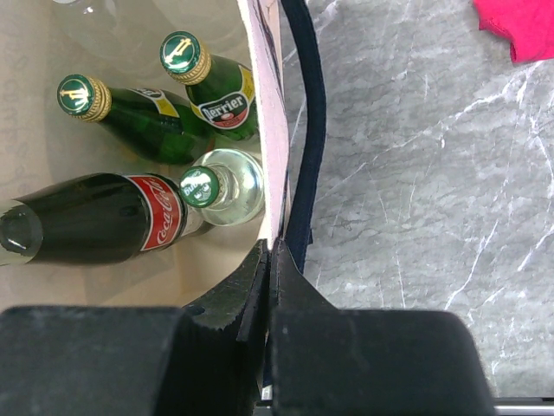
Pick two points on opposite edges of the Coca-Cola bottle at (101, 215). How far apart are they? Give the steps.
True span ≈ 5.6 cm
Edge pixels: (101, 173), (102, 262)
Span in the image = √((102 − 101)² + (262 − 173)²) = 89 px
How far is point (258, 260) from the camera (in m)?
0.12
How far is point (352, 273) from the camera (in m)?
0.38
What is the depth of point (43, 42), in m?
0.22
